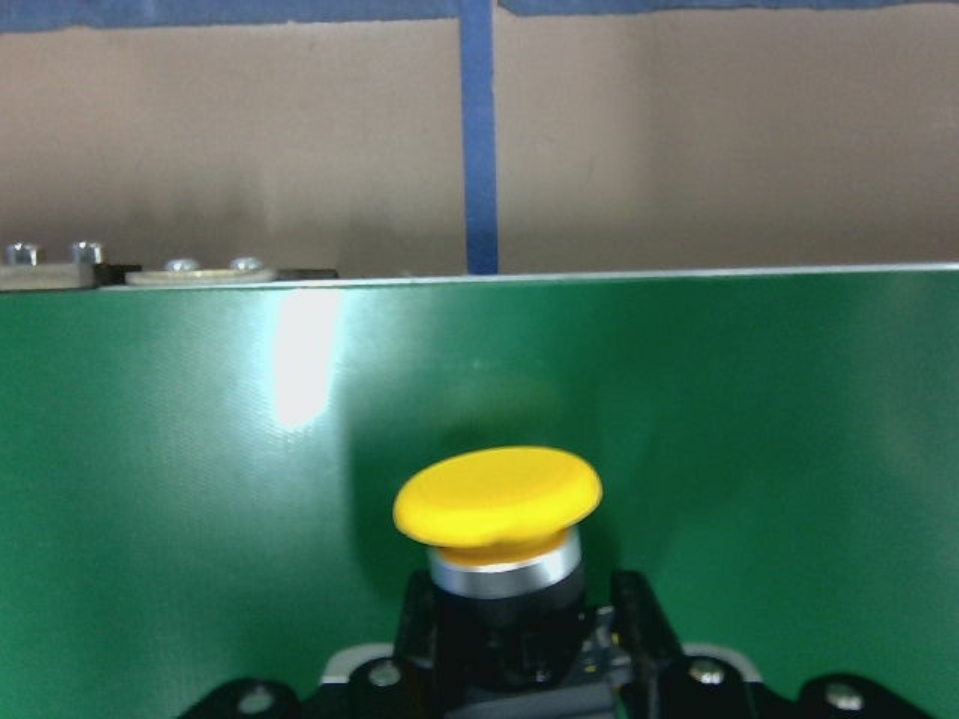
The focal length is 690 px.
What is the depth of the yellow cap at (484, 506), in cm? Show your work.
Real size ≈ 4.1 cm
Opposite edges: (396, 522), (600, 486)
Size in the image = √((600 - 396)² + (522 - 486)²) = 207 px
Distance from the camera = focal length × real size / size in the image = 690 × 4.1 / 207 = 13.7 cm
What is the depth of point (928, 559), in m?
0.158
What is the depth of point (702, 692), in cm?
10.7
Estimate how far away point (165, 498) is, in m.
0.155
